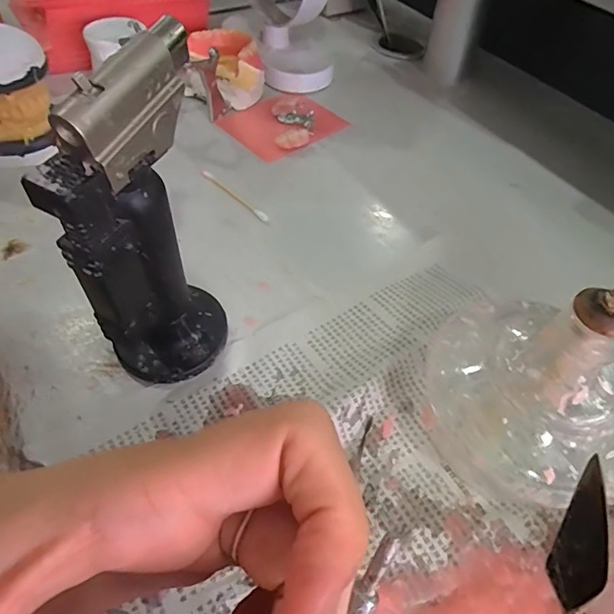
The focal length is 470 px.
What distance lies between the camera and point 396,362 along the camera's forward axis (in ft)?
0.824

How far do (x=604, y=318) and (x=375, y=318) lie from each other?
5.27 inches

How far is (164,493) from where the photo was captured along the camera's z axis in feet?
0.319

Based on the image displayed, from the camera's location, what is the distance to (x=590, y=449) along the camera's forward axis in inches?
6.86

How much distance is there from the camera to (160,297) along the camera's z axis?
0.712 feet

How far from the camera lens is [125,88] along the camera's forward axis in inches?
5.97

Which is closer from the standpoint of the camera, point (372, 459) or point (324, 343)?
point (372, 459)

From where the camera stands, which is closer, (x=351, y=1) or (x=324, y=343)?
(x=324, y=343)

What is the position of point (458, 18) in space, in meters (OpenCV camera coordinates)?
(0.146, -0.278, 0.444)

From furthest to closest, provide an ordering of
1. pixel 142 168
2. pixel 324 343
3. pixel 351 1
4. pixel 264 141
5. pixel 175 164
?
pixel 351 1 → pixel 264 141 → pixel 175 164 → pixel 324 343 → pixel 142 168

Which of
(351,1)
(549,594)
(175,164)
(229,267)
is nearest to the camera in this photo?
(549,594)

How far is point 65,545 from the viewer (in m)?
0.091

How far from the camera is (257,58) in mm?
416

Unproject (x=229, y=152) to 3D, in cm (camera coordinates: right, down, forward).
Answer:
(-6.1, -12.3, 36.9)

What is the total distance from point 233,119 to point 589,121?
0.368 metres

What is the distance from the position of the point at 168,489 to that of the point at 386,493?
145mm

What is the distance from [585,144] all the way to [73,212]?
1.730 ft

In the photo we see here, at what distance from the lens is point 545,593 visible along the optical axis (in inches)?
7.72

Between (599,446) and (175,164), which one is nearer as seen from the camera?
(599,446)

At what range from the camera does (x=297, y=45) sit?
1.564 feet

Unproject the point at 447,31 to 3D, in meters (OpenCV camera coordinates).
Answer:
(0.139, -0.271, 0.455)

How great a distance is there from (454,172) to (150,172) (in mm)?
291

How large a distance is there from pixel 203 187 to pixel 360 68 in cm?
24.6
